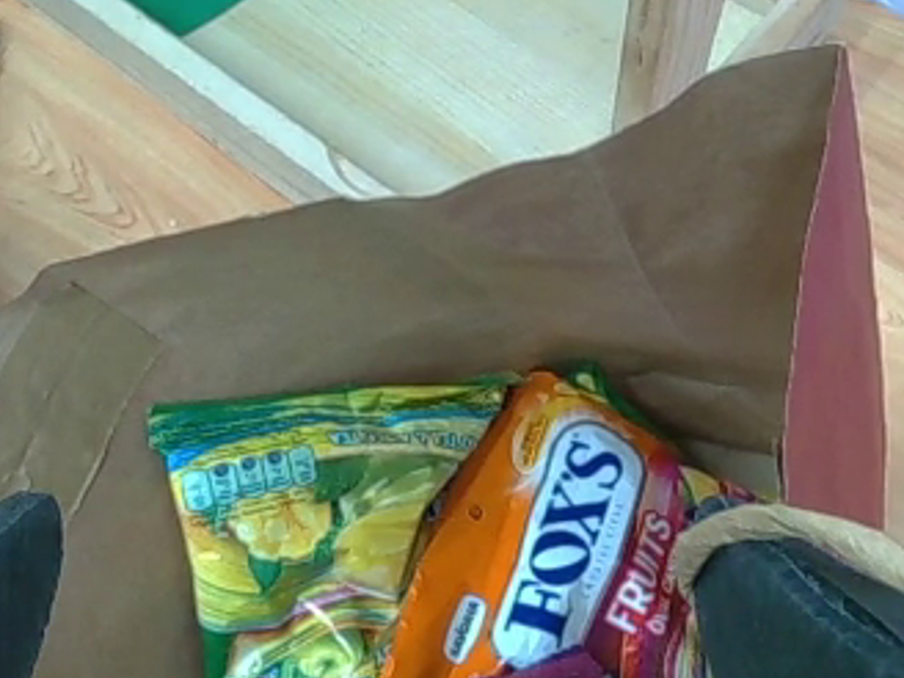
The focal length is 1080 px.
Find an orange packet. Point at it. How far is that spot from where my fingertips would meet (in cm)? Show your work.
Where the fingertips would meet: at (370, 523), depth ~ 14.9 cm
Orange packet: at (544, 560), depth ~ 34.8 cm
Forward = object depth - fingertip depth = 34.8 - 14.9 = 19.9 cm
Right of the fingertips ~ 4.8 cm
Down from the fingertips ~ 3.9 cm
Distance = sqrt(forward**2 + right**2 + down**2) = sqrt(19.9**2 + 4.8**2 + 3.9**2) = 20.8 cm
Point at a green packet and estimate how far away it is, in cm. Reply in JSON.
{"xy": [304, 491], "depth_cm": 33.1}
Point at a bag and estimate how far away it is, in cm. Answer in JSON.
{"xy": [525, 271], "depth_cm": 29.8}
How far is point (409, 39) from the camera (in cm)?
55.0
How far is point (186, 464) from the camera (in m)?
0.319
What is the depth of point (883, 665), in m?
0.090
